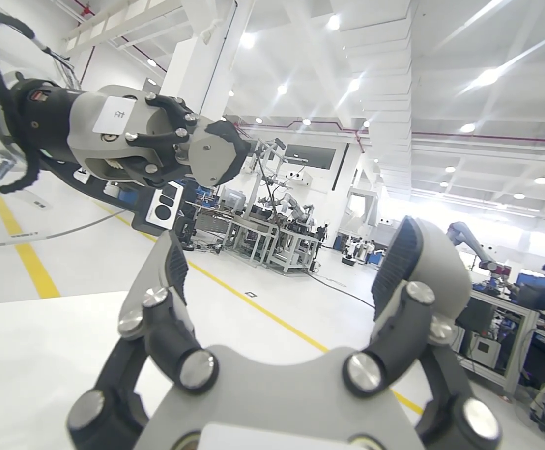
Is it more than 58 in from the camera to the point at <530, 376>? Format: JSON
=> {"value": true}
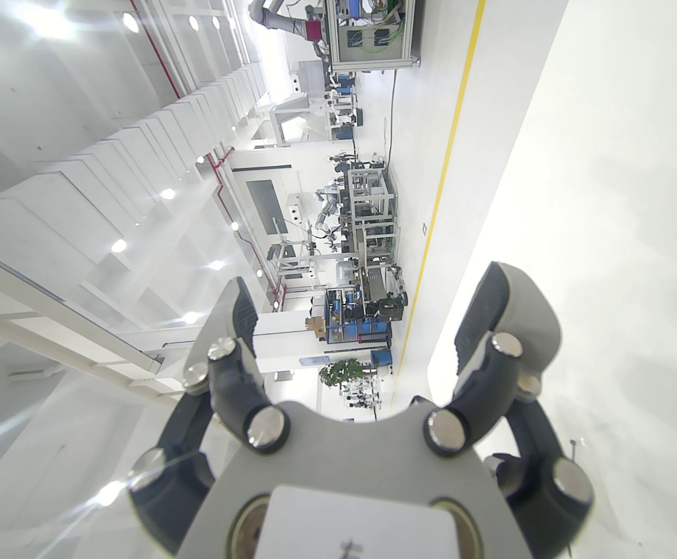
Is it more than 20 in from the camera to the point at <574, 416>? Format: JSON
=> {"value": false}
